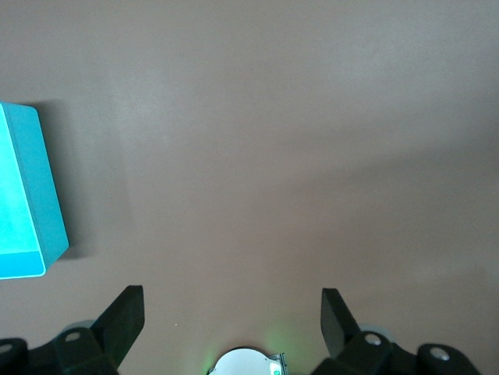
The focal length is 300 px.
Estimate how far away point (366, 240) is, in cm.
68.2
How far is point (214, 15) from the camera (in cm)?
56.1
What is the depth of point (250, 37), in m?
0.57
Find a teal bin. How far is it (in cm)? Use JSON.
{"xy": [30, 245], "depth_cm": 65.5}
